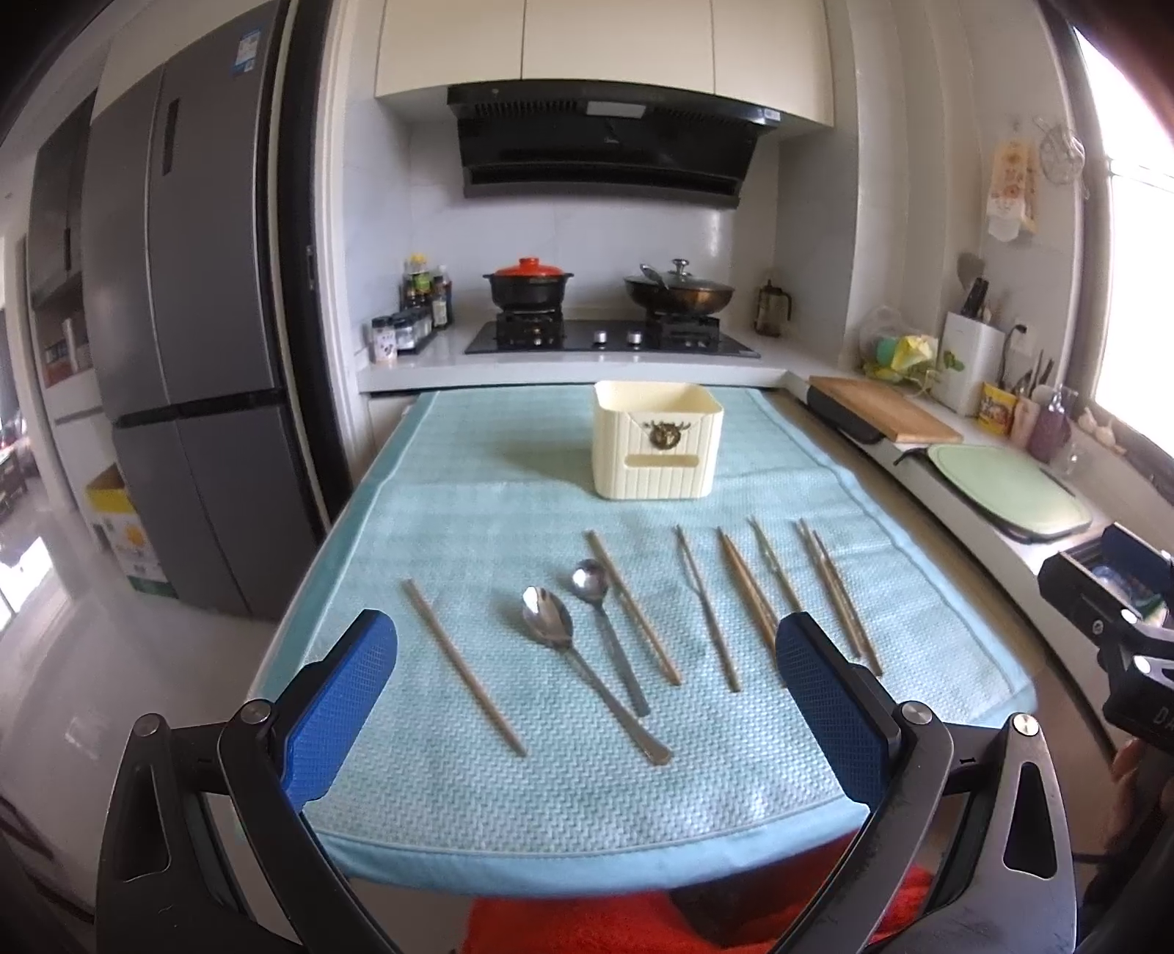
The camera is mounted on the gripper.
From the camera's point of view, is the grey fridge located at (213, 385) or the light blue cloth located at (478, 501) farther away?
the grey fridge
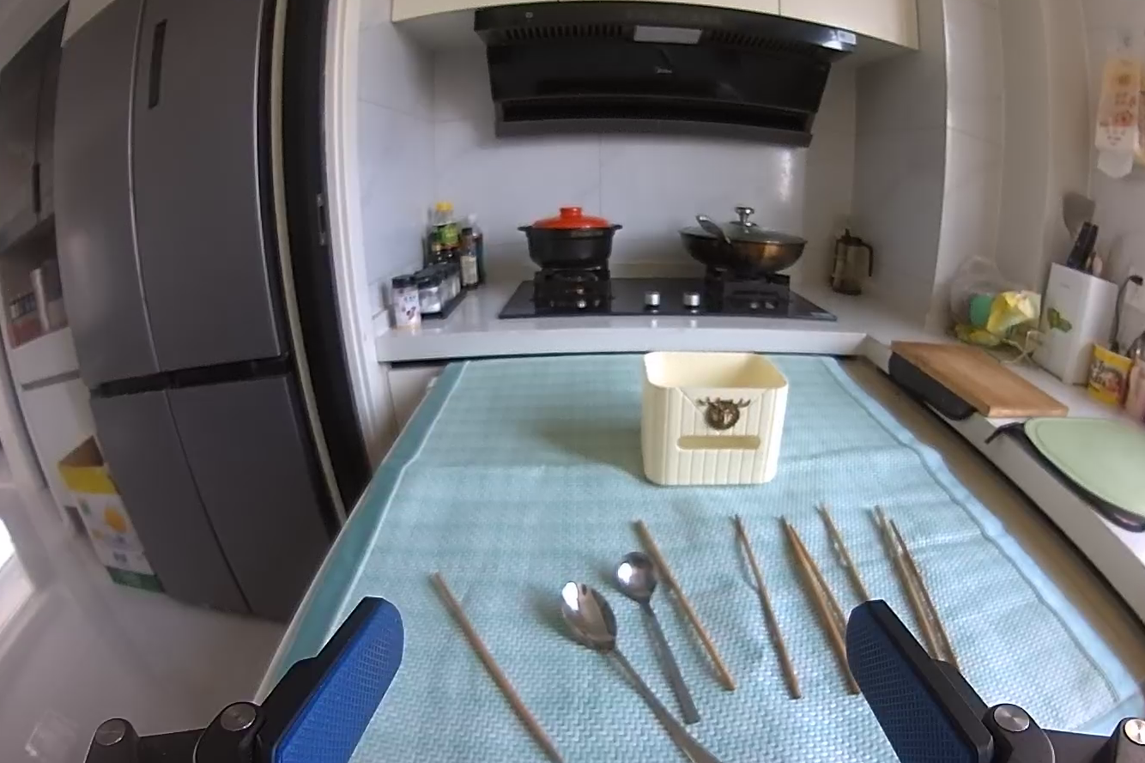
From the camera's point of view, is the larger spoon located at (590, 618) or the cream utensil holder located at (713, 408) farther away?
the cream utensil holder
